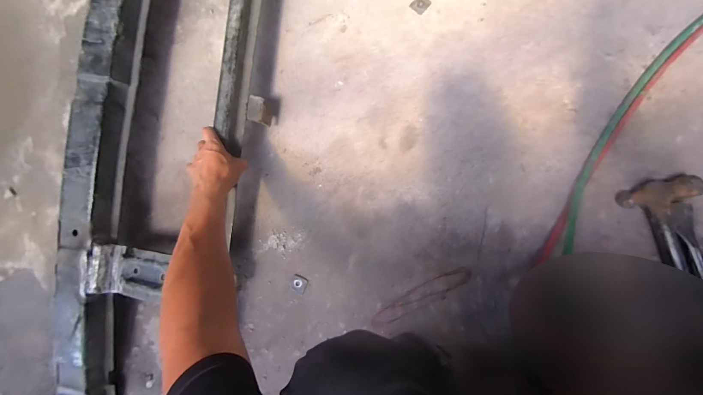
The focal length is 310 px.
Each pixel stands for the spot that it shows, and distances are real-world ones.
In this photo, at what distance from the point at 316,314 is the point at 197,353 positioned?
0.37 m

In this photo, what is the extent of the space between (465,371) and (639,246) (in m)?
0.41

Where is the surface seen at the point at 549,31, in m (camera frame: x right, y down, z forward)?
(0.388, -0.327, 0.599)

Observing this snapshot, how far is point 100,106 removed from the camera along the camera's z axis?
0.60m

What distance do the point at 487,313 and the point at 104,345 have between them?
78.1 centimetres

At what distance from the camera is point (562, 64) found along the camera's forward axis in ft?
1.95

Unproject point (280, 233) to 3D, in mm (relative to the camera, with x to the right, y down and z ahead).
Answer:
(-152, 77, 650)

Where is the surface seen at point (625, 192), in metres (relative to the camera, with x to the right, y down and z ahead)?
(0.510, -0.009, 0.568)

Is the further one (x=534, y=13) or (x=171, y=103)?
(x=171, y=103)

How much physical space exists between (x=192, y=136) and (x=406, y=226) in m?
0.51

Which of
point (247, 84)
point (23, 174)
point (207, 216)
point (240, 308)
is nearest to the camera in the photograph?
point (207, 216)

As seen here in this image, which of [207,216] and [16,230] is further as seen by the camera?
[16,230]

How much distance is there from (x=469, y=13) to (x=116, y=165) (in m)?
0.78

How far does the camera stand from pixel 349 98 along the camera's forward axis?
647 mm

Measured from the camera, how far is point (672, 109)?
0.57m

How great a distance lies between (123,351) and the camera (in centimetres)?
66.2

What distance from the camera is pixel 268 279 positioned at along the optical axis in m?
0.65

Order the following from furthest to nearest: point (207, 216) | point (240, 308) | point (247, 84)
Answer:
point (240, 308), point (247, 84), point (207, 216)

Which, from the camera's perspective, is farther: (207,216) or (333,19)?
(333,19)

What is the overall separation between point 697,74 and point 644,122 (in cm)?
12.7

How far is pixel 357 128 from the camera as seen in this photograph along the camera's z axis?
2.119ft

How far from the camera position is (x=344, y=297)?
24.98 inches

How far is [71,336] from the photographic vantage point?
599 millimetres
